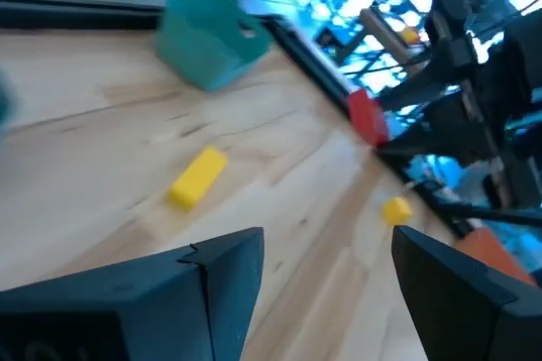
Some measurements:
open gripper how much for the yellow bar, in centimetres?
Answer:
Just about 2.7 centimetres.
